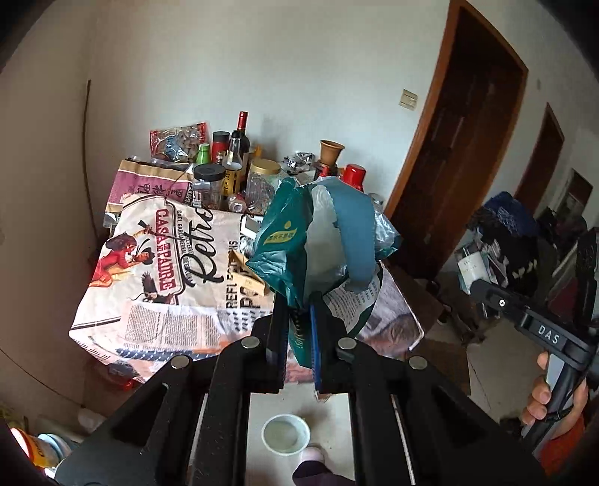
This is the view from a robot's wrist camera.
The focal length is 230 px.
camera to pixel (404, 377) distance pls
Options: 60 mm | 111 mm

60 mm

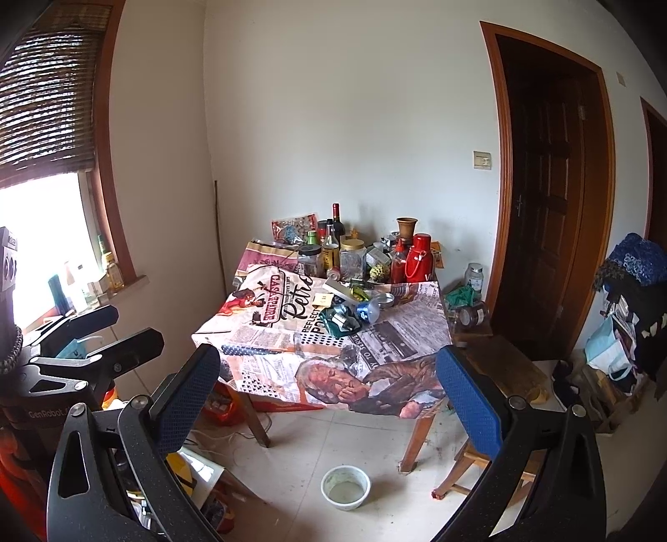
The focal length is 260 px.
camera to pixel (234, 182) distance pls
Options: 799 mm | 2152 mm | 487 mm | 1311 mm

1311 mm

